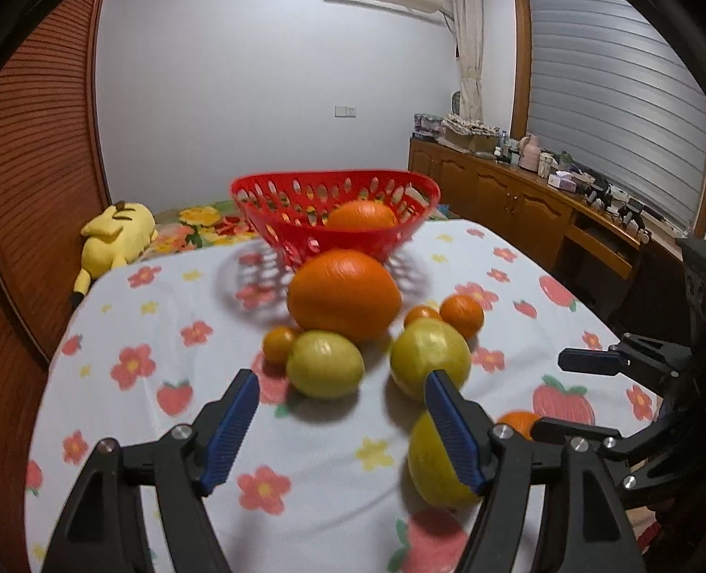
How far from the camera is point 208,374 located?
21.4cm

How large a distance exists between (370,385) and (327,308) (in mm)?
72

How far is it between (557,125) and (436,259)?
191.4cm

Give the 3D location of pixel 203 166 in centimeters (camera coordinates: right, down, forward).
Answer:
(-108.9, -90.0, 177.3)

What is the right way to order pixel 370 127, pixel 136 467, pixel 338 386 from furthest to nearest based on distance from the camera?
pixel 370 127 → pixel 338 386 → pixel 136 467

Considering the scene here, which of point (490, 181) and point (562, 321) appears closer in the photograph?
point (562, 321)

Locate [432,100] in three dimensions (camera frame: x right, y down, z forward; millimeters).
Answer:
(710, -1647, 2070)

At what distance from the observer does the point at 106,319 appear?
25.1cm

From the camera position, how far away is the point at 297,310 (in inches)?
8.65

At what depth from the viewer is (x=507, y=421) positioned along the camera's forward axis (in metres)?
0.16

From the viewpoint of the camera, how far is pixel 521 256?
1.408 ft

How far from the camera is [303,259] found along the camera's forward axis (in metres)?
0.28

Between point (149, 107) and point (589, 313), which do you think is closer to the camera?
point (589, 313)

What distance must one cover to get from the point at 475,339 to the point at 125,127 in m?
2.36

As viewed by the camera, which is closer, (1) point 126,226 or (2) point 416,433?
(2) point 416,433

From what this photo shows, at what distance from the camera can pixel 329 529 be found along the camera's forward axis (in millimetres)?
125

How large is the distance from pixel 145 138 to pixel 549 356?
236.4cm

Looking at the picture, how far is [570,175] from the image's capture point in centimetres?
117.3

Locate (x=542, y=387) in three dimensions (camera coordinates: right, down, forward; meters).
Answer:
(0.180, 0.093, 0.215)

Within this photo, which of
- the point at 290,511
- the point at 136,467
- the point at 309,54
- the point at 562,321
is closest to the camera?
the point at 136,467

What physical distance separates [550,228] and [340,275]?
4.853 ft

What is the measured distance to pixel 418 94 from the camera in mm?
2008

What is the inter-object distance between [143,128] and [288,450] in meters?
2.26
